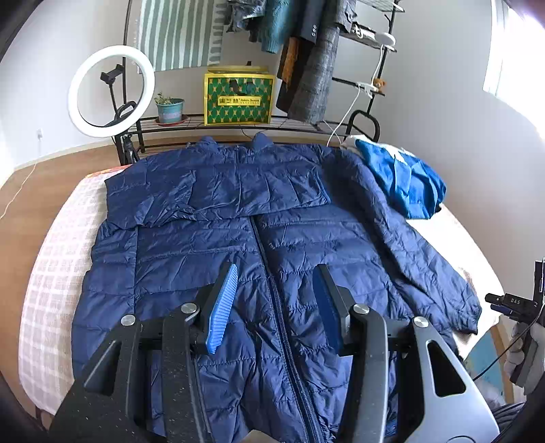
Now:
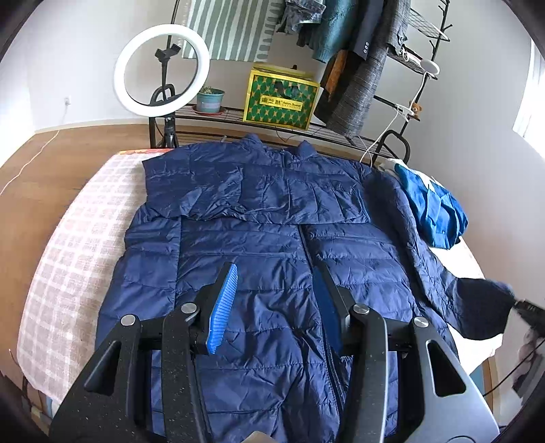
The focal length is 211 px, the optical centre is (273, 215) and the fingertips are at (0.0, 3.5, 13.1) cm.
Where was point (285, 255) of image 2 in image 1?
[234, 248]
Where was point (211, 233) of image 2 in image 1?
[162, 237]
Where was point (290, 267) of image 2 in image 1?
[238, 260]
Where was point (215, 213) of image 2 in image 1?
[166, 218]
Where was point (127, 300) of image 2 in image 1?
[92, 309]
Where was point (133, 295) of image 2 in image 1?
[97, 304]
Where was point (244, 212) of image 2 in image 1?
[193, 212]
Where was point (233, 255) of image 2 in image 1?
[181, 255]
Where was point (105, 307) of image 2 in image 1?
[76, 318]
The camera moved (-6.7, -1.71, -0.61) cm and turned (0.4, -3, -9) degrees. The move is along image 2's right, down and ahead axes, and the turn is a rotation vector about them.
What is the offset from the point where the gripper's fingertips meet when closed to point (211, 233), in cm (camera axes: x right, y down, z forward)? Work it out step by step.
Match in image 1: (162, 237)
Lens distortion: too large to triangulate
Depth ≈ 31.6 cm
Right of the camera ≈ -9.6 cm
Down from the camera ≈ 2.7 cm
From the fingertips = (right, down, depth) - fingertips = (-9.6, 2.7, 31.6) - (0.0, 3.5, 13.1) = (-9.6, -0.8, 18.5) cm
Between the fingers? no
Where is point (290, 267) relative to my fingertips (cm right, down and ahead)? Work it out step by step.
Match in image 1: (238, 260)
Lens distortion: small
With the camera's turn undone = (238, 260) rotated by (-0.4, 3, 9) degrees = (243, 256)
Parallax in x = 243 - 290 = -47 px
Pixels from centre = 243 - 273 = -30 px
Depth = (focal length × move right - pixels from centre × move ahead) / parallax = (211 × (-6.7) - (-30) × (-0.61)) / (-47) = (-1413.7 - 18.3) / (-47) = -1432 / (-47) = 30.5 cm
Right of the camera = (x - centre x) × depth / focal length = (290 - 273) × 30.5 / 211 = 2.5 cm
Down from the camera = (y - centre y) × depth / focal length = (267 - 215) × 30.5 / 211 = 7.5 cm
From the fingertips = (right, down, depth) - fingertips = (2.5, 7.5, 30.5) - (0.0, 3.5, 13.1) = (2.5, 4.0, 17.4) cm
Between the fingers? no
